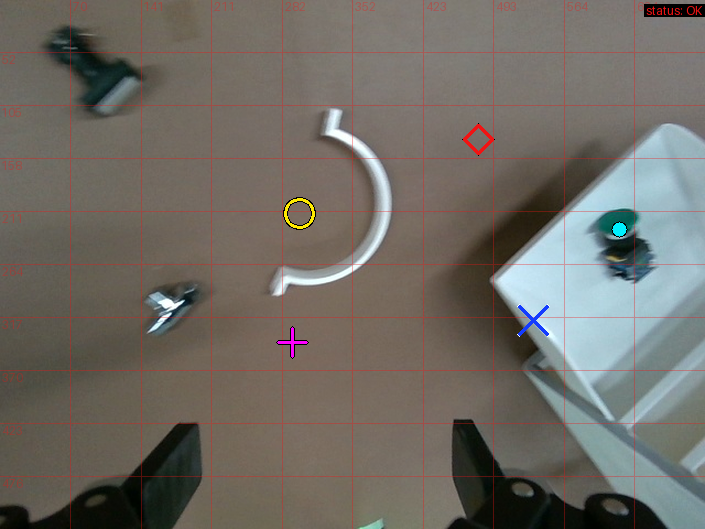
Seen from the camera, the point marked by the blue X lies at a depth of 43.9 centimetres.
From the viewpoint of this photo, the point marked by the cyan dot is 44.8 centimetres away.
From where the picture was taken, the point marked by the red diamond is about 47.6 centimetres away.
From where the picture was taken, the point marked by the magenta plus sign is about 48.5 centimetres away.
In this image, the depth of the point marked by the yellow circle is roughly 44.4 centimetres.
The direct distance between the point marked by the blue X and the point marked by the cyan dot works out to 13.5 centimetres.
